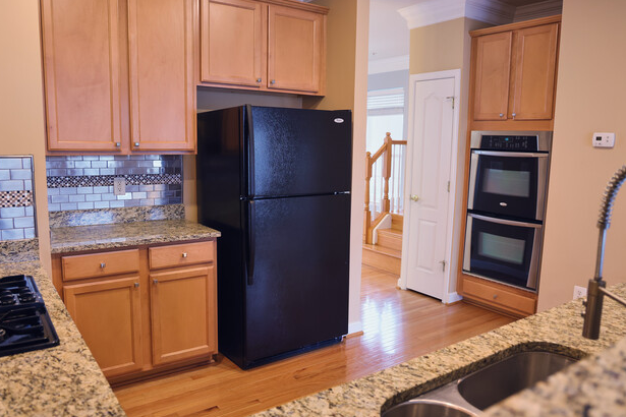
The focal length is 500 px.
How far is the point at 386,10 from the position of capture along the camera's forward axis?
15.2 ft

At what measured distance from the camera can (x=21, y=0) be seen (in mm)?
2239

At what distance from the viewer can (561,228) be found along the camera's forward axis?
12.0 ft

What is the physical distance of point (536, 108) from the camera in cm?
387

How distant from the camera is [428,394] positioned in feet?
3.87

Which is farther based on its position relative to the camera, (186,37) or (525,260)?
(525,260)

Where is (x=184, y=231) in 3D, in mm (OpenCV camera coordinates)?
(-781, 140, 3068)

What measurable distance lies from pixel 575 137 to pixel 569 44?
65 cm

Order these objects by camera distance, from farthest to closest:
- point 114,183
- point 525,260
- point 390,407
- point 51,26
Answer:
1. point 525,260
2. point 114,183
3. point 51,26
4. point 390,407

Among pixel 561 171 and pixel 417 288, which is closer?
pixel 561 171

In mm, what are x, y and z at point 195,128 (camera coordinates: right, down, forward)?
(-737, -502, 3173)

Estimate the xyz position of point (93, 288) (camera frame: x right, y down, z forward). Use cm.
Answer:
(-119, 43, 272)

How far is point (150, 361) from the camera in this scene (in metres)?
2.96

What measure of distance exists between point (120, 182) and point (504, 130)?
116 inches

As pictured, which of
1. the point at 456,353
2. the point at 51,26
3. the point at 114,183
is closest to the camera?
the point at 456,353

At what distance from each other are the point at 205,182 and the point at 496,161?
2346 millimetres

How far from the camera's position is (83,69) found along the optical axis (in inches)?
109

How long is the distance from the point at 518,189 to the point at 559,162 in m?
0.41

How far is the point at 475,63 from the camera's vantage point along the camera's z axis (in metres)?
4.25

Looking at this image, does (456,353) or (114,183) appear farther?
(114,183)

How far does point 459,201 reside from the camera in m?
4.43

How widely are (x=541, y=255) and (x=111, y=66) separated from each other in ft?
10.8

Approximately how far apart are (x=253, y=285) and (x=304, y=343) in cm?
61
